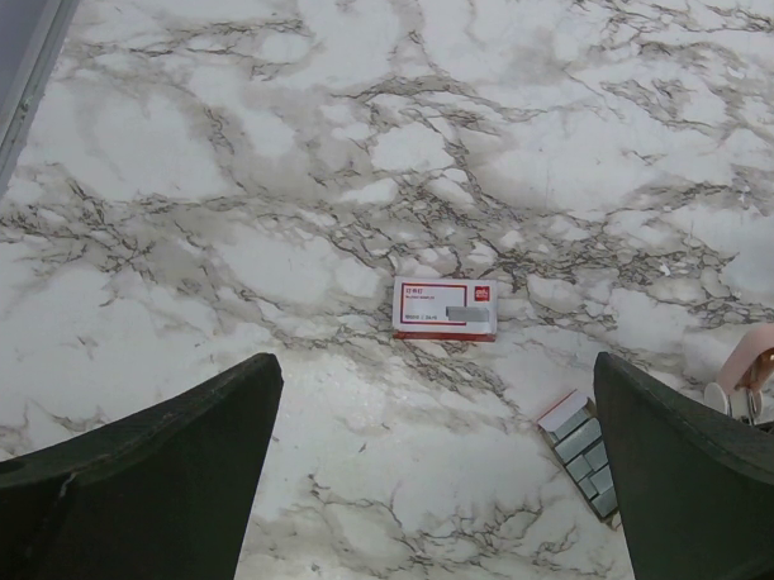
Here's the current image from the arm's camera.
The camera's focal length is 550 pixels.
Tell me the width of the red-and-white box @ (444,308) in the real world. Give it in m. 0.039 metres
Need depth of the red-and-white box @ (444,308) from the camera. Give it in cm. 35.7 centimetres
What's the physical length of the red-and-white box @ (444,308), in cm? 6.7 centimetres
